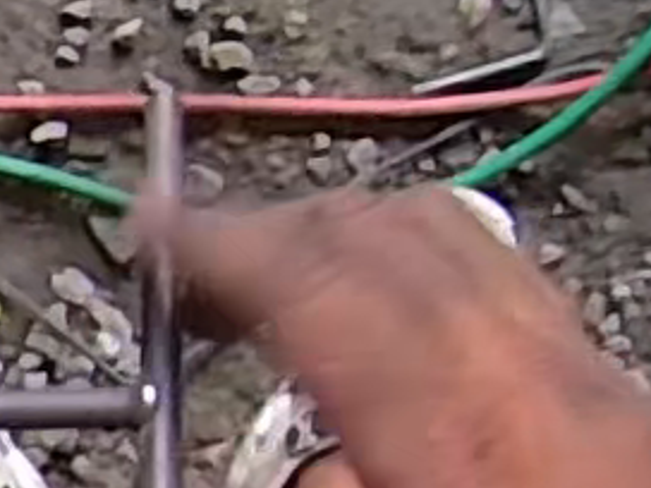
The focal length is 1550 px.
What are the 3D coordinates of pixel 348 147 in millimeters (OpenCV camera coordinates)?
(15, -67, 1076)

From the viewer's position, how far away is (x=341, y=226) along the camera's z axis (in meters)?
0.330

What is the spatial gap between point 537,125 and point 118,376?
0.335 m

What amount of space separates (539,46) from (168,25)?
0.250 metres

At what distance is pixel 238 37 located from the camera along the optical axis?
104.8cm

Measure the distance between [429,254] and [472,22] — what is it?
0.743 metres

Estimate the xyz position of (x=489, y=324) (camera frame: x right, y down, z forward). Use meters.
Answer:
(0.033, 0.016, 0.325)

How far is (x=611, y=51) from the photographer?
1054mm

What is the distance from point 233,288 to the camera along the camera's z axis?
32.1 cm

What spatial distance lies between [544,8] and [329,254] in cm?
76.8

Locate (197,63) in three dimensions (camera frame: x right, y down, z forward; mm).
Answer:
(-87, -123, 1053)

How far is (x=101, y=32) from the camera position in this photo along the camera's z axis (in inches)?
40.98

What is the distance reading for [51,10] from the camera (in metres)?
1.032

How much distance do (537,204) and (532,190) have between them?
0.038 feet

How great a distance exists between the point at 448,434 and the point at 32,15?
787 millimetres

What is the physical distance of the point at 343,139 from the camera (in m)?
1.075

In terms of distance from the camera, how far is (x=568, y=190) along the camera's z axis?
1.097 m

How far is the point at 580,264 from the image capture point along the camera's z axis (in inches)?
43.64
